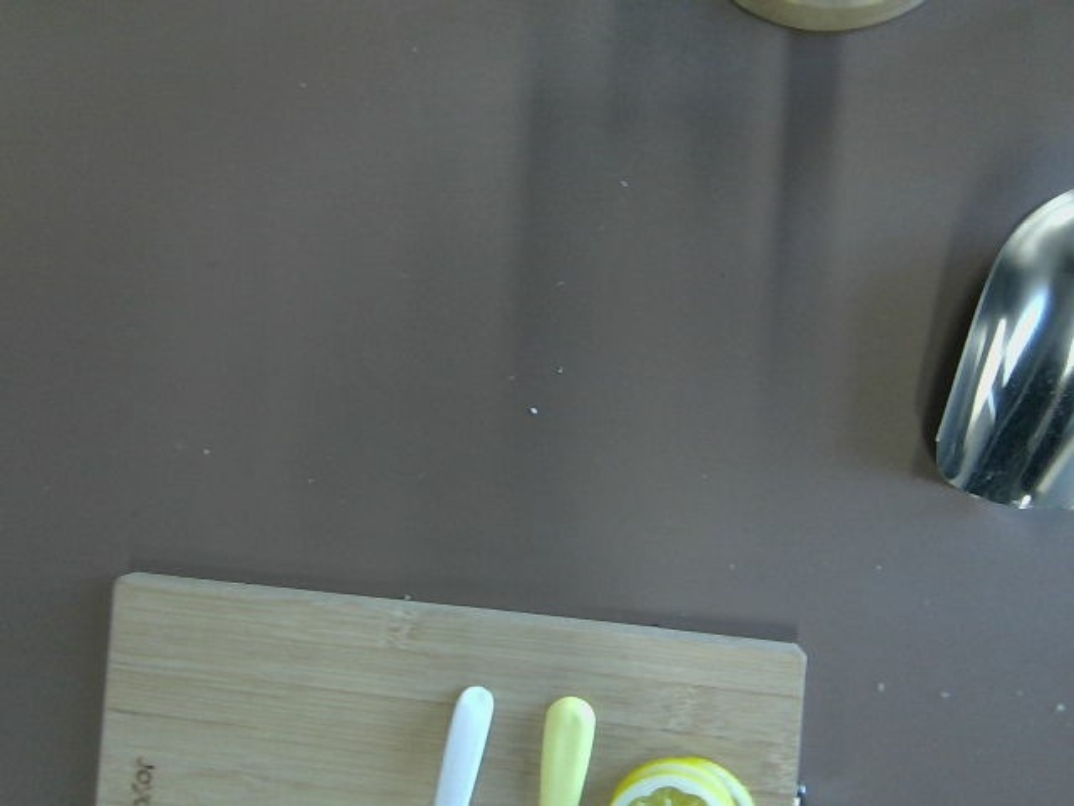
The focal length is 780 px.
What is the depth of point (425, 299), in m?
0.383
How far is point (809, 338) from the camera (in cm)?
36.8
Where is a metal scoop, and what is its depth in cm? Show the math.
Position in the image: (1004, 440)
Opposite edges: (1005, 245), (1005, 502)
Size in pixels = 502 − 245 = 257 px
Physical size ≈ 11.3 cm
Distance = focal length × physical size / size in pixels = 780 × 11.3 / 257 = 34.3 cm
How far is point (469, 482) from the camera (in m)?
0.379
